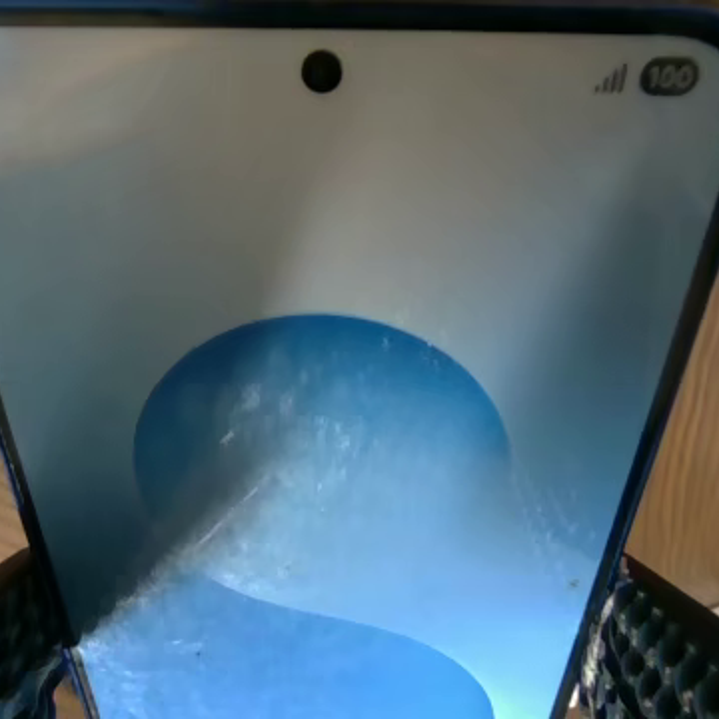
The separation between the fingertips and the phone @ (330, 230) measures 5.6 centimeters.
